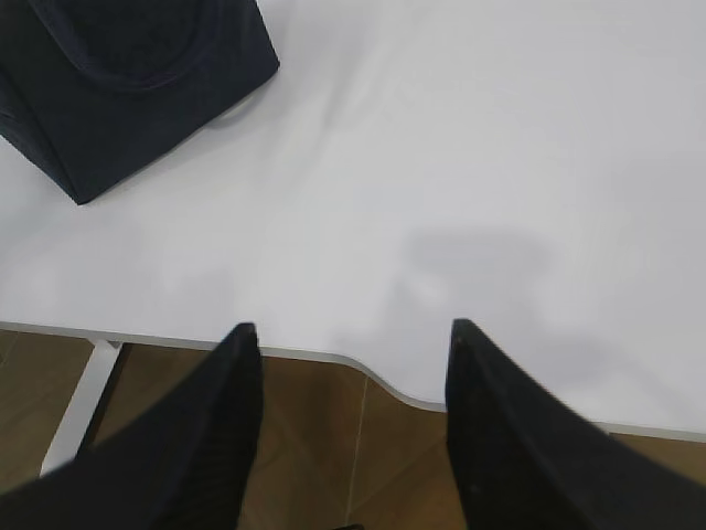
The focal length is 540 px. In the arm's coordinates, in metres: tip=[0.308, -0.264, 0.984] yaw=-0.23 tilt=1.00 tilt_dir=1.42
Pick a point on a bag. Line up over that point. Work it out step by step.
Bag: at (108, 82)
Going straight down, the gripper lands at: (389, 501)
Offset right in the image ≈ -0.188 m
Offset up in the image ≈ 0.274 m
Image right, in the arm's axes = (cos(yaw), sin(yaw)) = (cos(-0.23), sin(-0.23)) = (0.974, -0.228)
Image up, in the arm's axes = (-sin(yaw), cos(yaw)) = (0.228, 0.974)
Move = offset right × image right + offset up × image up = -0.188 × (0.974, -0.228) + 0.274 × (0.228, 0.974) = (-0.121, 0.310) m
New position = tip + move = (0.308, -0.264) + (-0.121, 0.310) = (0.187, 0.046) m
Length of the move = √((-0.121)² + 0.310²) = 0.333 m
Already lined up (within 0.02 m)? 0.333 ≥ 0.02, so no
